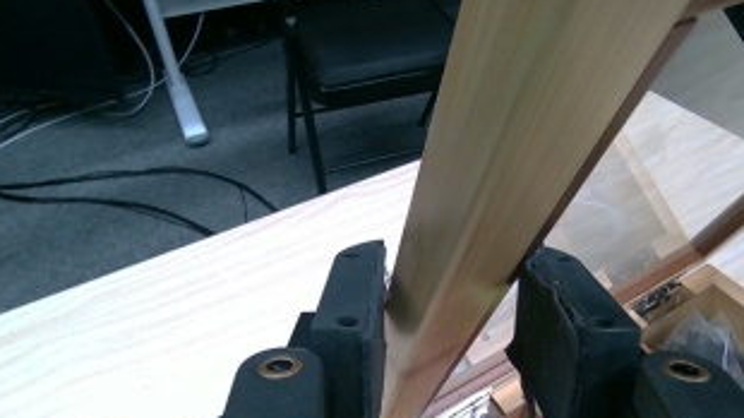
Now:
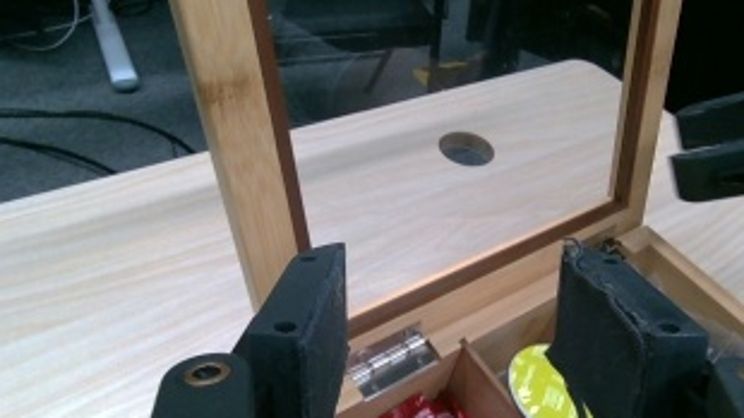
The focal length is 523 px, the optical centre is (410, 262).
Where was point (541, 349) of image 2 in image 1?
hidden
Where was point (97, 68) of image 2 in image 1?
[171, 126]
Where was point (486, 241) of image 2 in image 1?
hidden
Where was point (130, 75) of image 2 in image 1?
[201, 130]
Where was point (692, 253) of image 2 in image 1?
out of view
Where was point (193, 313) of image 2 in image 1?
hidden
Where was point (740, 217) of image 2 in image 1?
out of view
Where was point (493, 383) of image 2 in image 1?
out of view
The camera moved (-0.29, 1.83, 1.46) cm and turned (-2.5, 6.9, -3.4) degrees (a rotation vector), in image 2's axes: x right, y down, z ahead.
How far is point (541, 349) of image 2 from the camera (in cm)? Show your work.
Same point in image 1: hidden, so can't triangulate
Estimated depth ~ 24.1 cm
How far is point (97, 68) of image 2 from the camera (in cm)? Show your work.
Same point in image 1: (171, 126)
Lens distortion: small
Without the rotation = (171, 126) rotated by (2.5, -6.9, 3.4) degrees = (96, 74)
Shift in y = 74 - 68 = 6 px, too small to triangulate
Estimated depth ~ 152.4 cm
